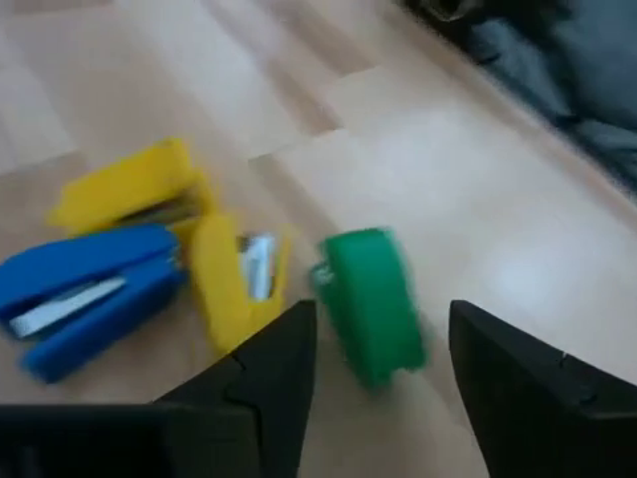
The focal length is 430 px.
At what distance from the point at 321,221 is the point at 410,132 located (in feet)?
0.211

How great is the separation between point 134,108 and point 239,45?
0.191ft

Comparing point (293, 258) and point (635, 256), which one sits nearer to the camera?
point (293, 258)

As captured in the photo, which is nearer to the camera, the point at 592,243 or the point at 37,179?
the point at 37,179

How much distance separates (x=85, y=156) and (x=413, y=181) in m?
0.109

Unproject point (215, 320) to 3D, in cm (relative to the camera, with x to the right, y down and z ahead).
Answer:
(-2.2, 1.8, 9.6)

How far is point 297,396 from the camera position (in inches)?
3.17

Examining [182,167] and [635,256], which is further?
[635,256]

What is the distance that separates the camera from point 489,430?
0.082m

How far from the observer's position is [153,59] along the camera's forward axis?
16.8 cm

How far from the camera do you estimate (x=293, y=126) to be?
0.163 metres

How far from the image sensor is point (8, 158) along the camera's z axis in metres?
0.129

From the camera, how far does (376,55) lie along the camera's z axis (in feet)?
0.671

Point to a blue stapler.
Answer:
[86, 295]

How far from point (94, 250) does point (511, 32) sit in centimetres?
21.1

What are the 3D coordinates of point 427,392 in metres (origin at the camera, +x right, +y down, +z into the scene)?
(0.030, 0.041, 0.114)

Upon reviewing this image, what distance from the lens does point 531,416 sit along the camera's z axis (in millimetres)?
66

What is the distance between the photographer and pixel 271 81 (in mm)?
175
